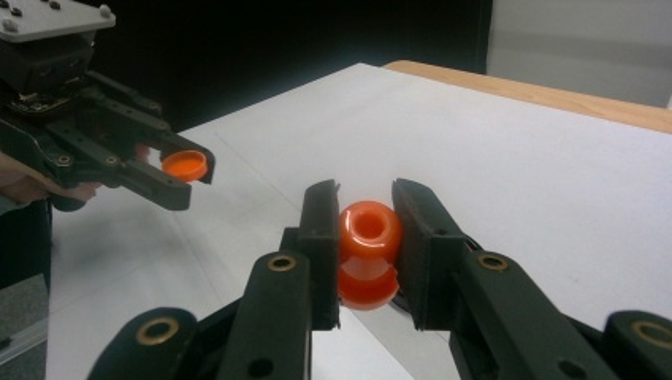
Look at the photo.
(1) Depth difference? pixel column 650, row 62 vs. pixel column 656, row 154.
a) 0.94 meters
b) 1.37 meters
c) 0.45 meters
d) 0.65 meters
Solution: a
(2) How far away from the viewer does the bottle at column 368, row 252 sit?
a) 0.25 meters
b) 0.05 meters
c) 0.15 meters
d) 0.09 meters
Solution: d
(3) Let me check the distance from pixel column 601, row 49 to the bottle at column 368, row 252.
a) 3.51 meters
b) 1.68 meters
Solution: b
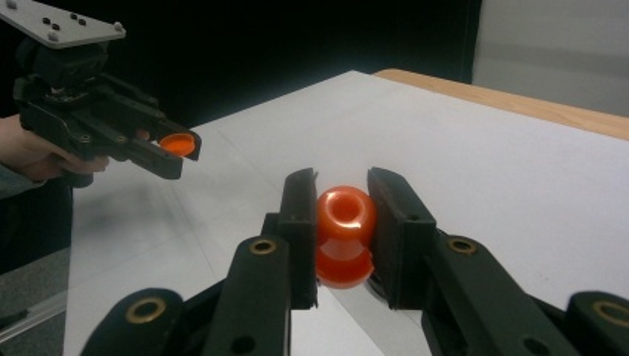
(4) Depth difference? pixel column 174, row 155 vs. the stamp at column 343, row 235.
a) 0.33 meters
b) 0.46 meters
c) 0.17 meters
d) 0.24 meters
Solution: c
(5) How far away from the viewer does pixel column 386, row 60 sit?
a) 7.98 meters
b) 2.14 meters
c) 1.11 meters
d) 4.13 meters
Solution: c
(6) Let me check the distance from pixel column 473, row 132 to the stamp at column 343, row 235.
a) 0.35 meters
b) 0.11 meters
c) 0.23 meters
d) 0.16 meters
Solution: a
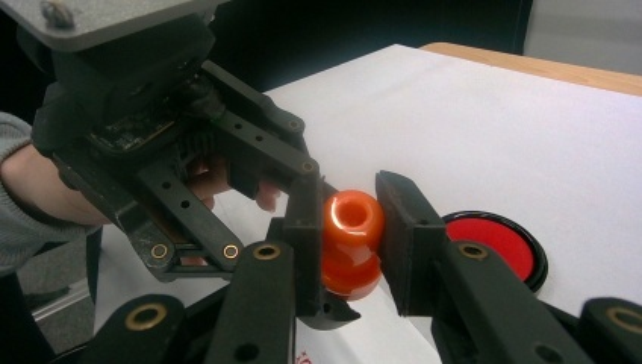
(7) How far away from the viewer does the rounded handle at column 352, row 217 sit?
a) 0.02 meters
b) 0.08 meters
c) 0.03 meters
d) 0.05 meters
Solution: b
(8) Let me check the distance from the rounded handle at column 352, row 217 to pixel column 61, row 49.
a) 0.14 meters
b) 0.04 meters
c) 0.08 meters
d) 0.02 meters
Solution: c
